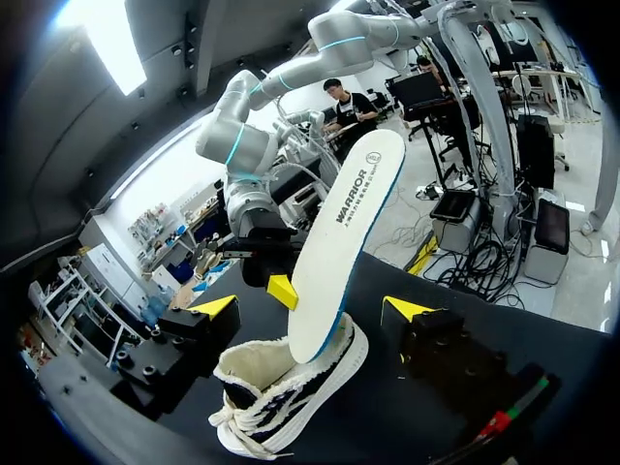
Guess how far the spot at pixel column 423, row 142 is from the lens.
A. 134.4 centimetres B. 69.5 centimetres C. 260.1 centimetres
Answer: C
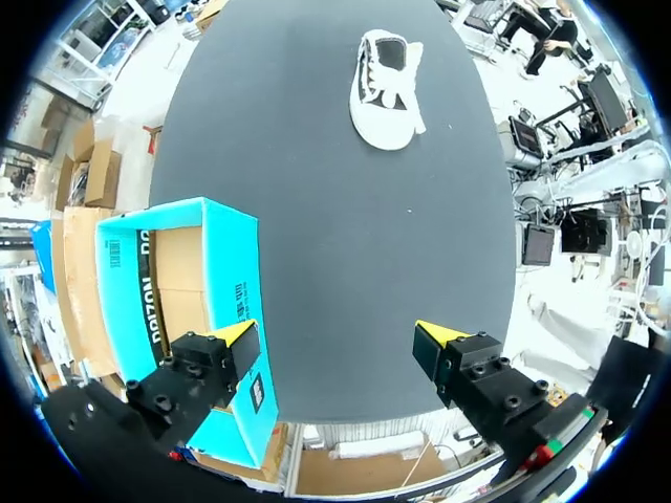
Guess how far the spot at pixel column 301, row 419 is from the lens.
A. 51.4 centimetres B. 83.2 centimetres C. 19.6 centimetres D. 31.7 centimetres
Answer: D
